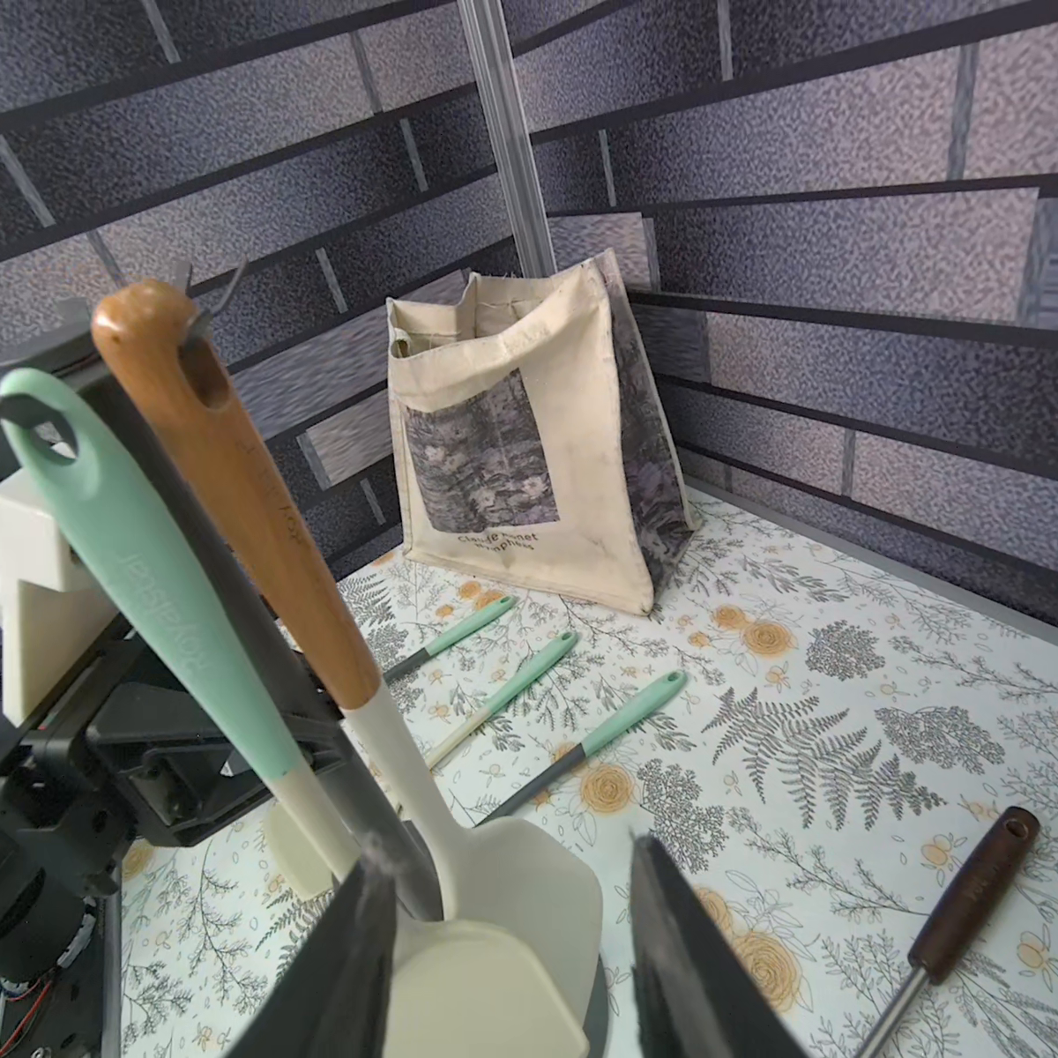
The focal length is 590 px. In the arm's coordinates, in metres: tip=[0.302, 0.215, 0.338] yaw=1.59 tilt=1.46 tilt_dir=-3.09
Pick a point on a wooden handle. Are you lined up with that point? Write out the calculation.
Wooden handle: at (175, 380)
Spot straight below the gripper: below the image
Offset right in the image ≈ -0.061 m
Offset up in the image ≈ 0.075 m
Image right, in the arm's axes = (cos(yaw), sin(yaw)) = (cos(1.59), sin(1.59)) = (-0.019, 1.000)
Image up, in the arm's axes = (-sin(yaw), cos(yaw)) = (-1.000, -0.019)
Move = offset right × image right + offset up × image up = -0.061 × (-0.019, 1.000) + 0.075 × (-1.000, -0.019) = (-0.074, -0.062) m
New position = tip + move = (0.302, 0.215) + (-0.074, -0.062) = (0.228, 0.153) m
Distance to move = √((-0.074)² + (-0.062)²) = 0.097 m
Lined up (within 0.02 m)? 0.097 ≥ 0.02, so no
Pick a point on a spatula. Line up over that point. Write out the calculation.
Spatula: at (516, 883)
Spot straight below the gripper: below the image
Offset right in the image ≈ -0.045 m
Offset up in the image ≈ 0.100 m
Image right, in the arm's axes = (cos(yaw), sin(yaw)) = (cos(1.59), sin(1.59)) = (-0.019, 1.000)
Image up, in the arm's axes = (-sin(yaw), cos(yaw)) = (-1.000, -0.019)
Move = offset right × image right + offset up × image up = -0.045 × (-0.019, 1.000) + 0.100 × (-1.000, -0.019) = (-0.099, -0.047) m
New position = tip + move = (0.302, 0.215) + (-0.099, -0.047) = (0.203, 0.168) m
Distance to move = √((-0.099)² + (-0.047)²) = 0.110 m
Lined up already (within 0.02 m)? 0.110 ≥ 0.02, so no
